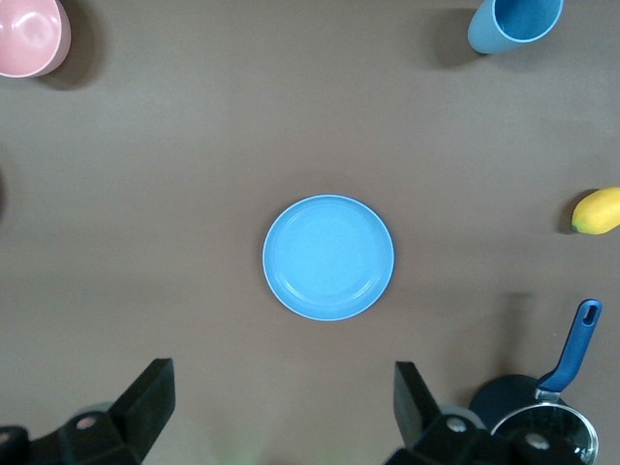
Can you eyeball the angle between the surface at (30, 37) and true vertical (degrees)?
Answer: 87 degrees
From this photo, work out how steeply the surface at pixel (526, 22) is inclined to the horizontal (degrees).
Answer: 77 degrees
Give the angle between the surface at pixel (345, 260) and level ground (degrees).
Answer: 1 degree
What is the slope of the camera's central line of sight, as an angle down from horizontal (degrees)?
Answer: 78 degrees
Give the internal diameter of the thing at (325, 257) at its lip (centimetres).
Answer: 18.2 centimetres
